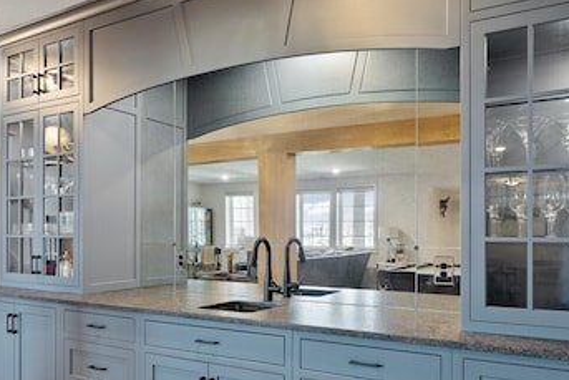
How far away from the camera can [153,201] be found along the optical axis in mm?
3779

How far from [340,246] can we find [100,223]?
1.60m

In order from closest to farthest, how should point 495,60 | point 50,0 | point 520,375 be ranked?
point 520,375 < point 495,60 < point 50,0

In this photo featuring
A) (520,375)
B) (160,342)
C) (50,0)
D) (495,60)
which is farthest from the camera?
(50,0)

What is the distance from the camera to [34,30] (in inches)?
146

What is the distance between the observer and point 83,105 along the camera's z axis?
11.2 ft

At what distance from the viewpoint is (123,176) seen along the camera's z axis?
11.9ft

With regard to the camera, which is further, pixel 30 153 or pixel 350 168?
pixel 30 153

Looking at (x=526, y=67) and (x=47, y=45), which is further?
(x=47, y=45)

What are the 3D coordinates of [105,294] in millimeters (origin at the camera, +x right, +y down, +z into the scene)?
(-1114, 661, 3281)

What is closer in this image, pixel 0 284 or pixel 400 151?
pixel 400 151

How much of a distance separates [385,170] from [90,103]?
1879 mm

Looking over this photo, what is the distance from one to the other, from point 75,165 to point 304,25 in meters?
1.77

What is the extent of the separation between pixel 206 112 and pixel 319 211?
3.83 ft

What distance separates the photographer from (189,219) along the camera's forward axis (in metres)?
3.70

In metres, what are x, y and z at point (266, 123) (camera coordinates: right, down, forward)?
(-0.11, -0.40, 3.36)

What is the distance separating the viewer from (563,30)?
1.96 meters

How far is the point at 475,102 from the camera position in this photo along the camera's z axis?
2074 millimetres

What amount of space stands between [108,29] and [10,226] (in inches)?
62.5

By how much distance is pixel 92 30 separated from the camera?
3438 millimetres

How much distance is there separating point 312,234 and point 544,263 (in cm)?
140

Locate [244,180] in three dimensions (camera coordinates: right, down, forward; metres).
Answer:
(-0.25, -0.05, 3.44)

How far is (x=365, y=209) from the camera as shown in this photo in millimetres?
2868
